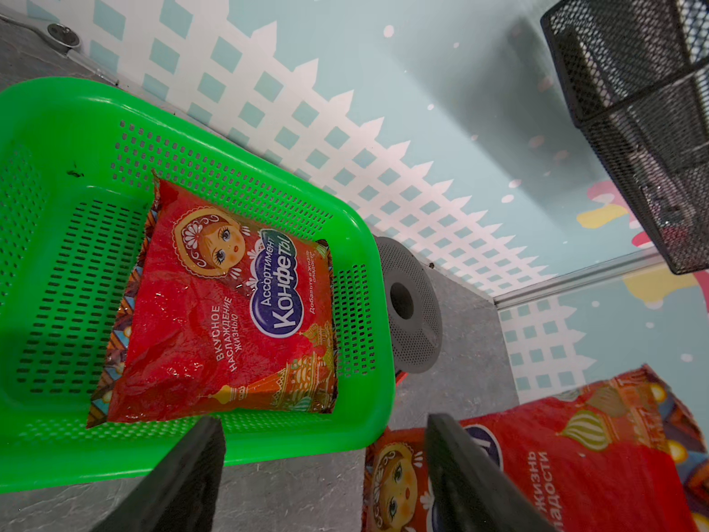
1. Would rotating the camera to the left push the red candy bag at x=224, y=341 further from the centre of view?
no
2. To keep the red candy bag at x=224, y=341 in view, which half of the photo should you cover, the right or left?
right
